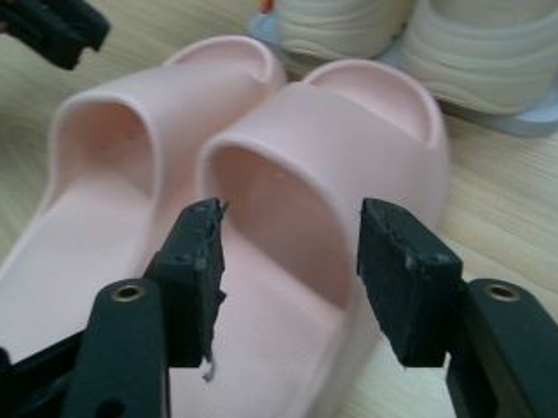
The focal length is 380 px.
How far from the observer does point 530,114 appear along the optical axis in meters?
0.22

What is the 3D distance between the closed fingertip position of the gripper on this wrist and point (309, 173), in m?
0.04

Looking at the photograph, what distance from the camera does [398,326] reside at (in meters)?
0.08

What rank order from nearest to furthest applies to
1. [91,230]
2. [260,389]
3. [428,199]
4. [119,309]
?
[119,309], [260,389], [428,199], [91,230]

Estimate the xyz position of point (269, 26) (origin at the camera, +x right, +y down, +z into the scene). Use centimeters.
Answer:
(-0.8, -15.3, 31.7)

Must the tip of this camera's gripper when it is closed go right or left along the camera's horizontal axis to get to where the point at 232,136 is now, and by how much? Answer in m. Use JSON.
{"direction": "left", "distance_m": 0.023}

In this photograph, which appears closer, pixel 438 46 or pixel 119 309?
pixel 119 309

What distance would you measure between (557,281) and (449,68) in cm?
11.8

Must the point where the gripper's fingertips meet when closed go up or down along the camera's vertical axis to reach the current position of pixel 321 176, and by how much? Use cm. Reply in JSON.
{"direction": "up", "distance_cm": 1.8}

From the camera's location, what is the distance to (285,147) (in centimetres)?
14.9

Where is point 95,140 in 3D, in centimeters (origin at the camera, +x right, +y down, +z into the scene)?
(-11.4, -4.3, 22.9)

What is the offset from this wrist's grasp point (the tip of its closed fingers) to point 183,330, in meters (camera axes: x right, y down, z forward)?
(-0.022, 0.018, -0.039)

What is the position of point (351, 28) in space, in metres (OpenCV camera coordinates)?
(0.046, -0.116, 0.245)

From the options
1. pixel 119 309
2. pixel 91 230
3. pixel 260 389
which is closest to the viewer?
pixel 119 309

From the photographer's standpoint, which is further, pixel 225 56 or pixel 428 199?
pixel 225 56

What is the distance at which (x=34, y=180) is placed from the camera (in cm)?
27.2

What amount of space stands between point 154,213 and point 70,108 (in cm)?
7.3

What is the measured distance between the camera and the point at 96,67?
1.129 ft

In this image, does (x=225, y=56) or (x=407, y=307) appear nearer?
(x=407, y=307)

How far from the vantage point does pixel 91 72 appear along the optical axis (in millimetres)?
340

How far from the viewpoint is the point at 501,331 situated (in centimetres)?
6.1

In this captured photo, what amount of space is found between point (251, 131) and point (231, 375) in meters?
0.11

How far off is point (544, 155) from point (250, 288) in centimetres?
18.2

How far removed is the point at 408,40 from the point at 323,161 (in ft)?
0.40

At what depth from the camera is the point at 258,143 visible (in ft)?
0.49

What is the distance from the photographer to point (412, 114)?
214 mm

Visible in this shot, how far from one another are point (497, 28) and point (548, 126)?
0.07 m
